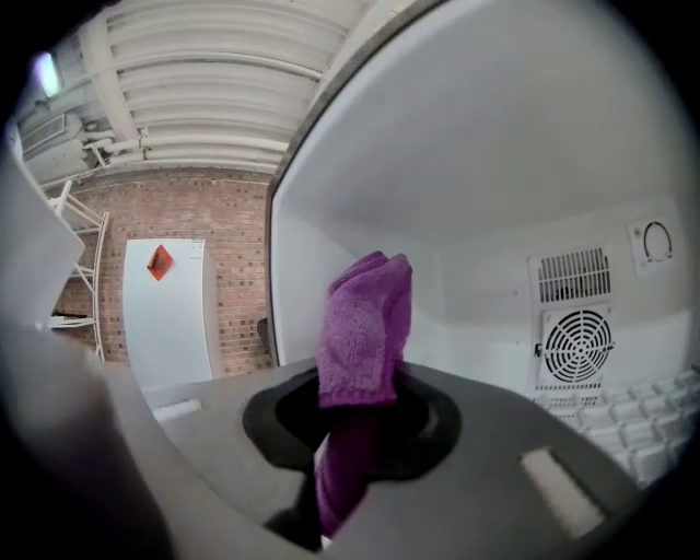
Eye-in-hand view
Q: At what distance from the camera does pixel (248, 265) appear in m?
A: Around 1.37 metres
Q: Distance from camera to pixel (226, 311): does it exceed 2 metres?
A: No
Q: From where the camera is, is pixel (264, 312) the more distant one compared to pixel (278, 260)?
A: Yes
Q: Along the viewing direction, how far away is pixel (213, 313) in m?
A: Around 1.01 metres
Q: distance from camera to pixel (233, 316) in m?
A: Around 1.25 metres
